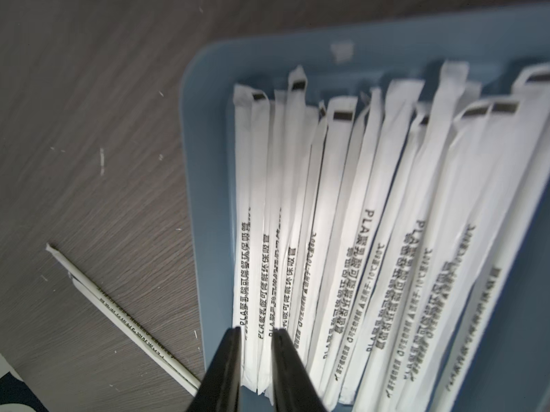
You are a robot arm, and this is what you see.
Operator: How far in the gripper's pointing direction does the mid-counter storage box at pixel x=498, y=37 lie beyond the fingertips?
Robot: 4.7 cm
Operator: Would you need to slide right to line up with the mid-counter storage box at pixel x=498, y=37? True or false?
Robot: true
